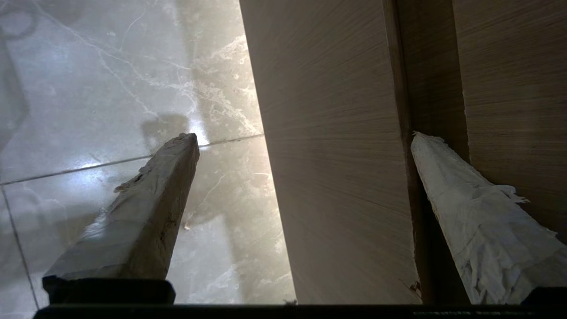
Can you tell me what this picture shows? Two gripper fingers wrapped in pale, ragged tape reach out over a shiny tiled floor and a brown wood-grain piece of furniture or paneling.
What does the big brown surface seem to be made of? Wood or wood-look board
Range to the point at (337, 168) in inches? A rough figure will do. 8 inches
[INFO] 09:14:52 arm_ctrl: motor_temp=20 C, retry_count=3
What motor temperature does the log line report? The log line reports a motor temperature of 20 C.
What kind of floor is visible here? It is a glossy, pale tiled floor with marble-like veins.
